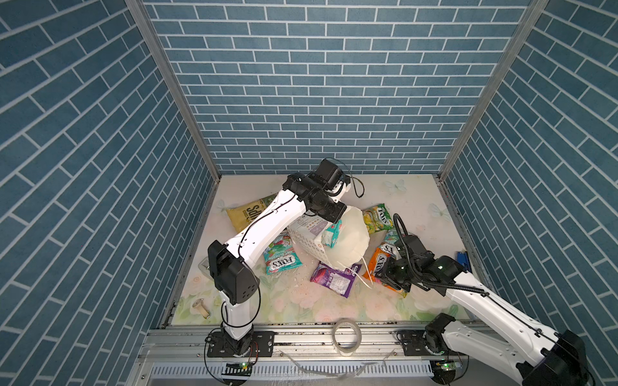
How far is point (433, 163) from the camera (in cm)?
122.6
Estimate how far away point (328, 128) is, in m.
1.055
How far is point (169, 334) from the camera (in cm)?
78.4
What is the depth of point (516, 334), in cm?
43.8
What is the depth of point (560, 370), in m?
0.383
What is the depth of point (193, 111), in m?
0.991
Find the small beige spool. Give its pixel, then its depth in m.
(199, 304), 0.812 m
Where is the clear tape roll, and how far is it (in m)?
(346, 350), 0.708 m
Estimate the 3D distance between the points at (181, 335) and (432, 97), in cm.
125.6
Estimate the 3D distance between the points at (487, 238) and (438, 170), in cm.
44.0
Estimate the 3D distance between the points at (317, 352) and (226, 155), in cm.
94.0
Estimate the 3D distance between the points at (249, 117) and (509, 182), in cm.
102.3
